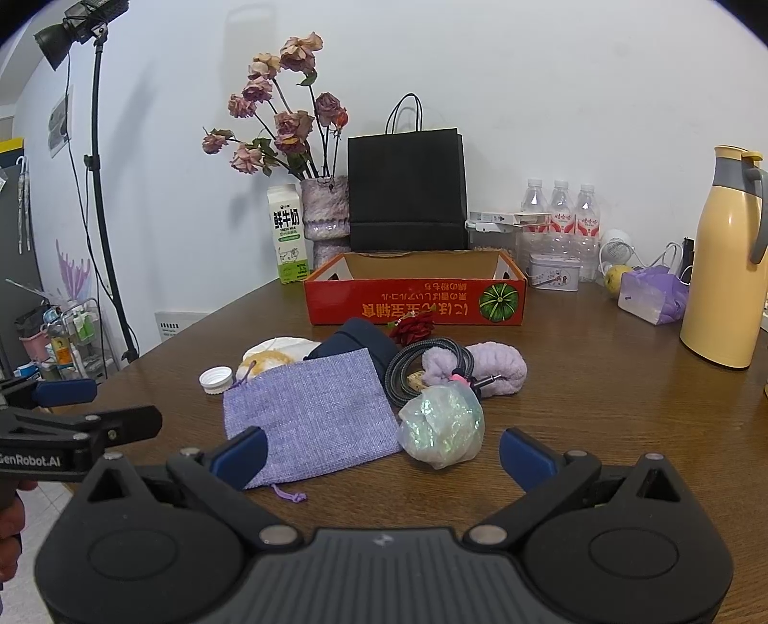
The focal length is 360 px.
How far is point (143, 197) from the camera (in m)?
1.055
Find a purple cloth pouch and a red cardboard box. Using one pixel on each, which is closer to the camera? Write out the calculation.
Purple cloth pouch: pixel (324, 412), depth ≈ 28.0 cm
Red cardboard box: pixel (470, 287), depth ≈ 48.7 cm
Comparison: 28.0 < 48.7
Closer to the camera: purple cloth pouch
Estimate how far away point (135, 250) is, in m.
1.180
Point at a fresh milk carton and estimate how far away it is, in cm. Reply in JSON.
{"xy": [283, 198], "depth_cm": 74.7}
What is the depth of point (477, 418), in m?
0.246
